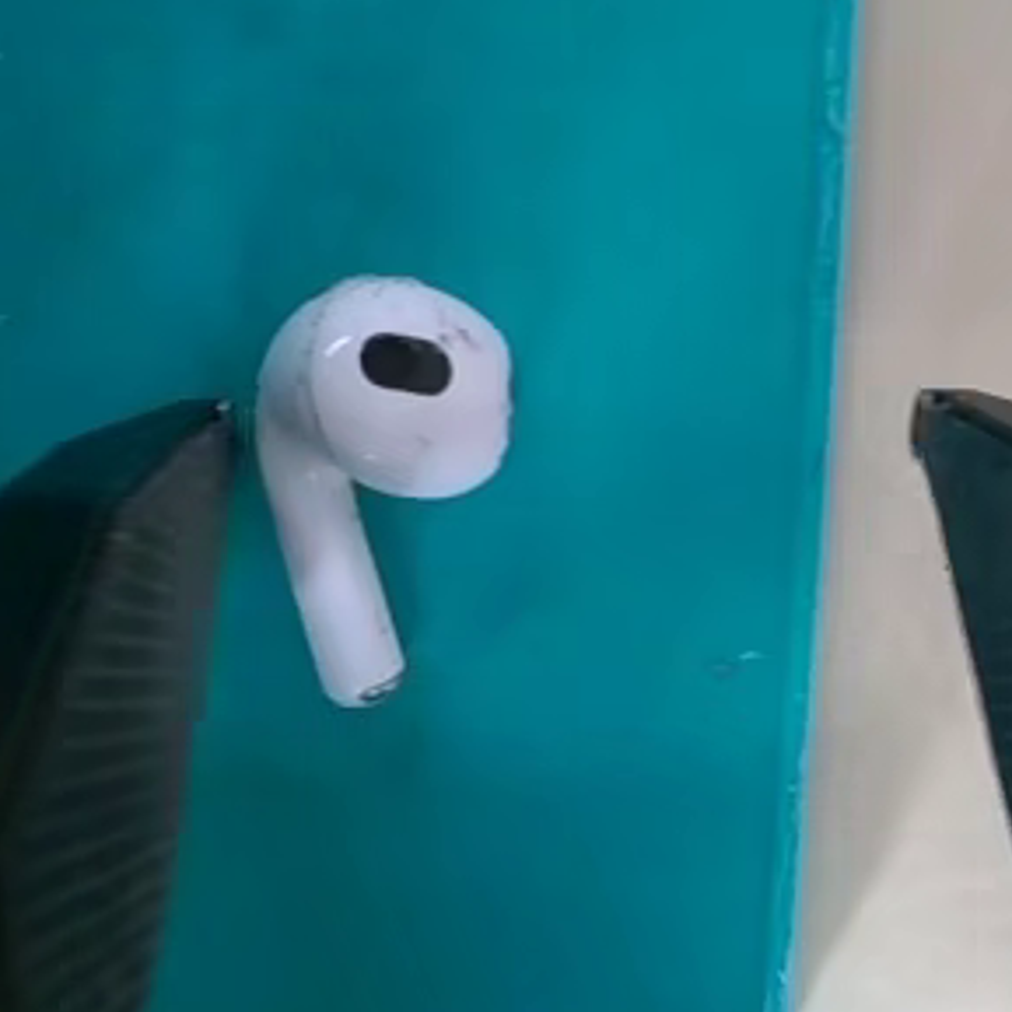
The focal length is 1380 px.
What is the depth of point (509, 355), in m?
0.118
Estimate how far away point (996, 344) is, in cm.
13.0
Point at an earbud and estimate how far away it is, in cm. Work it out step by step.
Location: (383, 390)
Edge pixels: (298, 595), (437, 293)
Size in the image = √((437 - 298)² + (595 - 293)²) = 332 px
Actual size ≈ 2.8 cm
Depth = focal length · actual size / size in the image = 1380 · 2.8 / 332 = 11.6 cm
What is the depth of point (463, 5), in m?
0.120
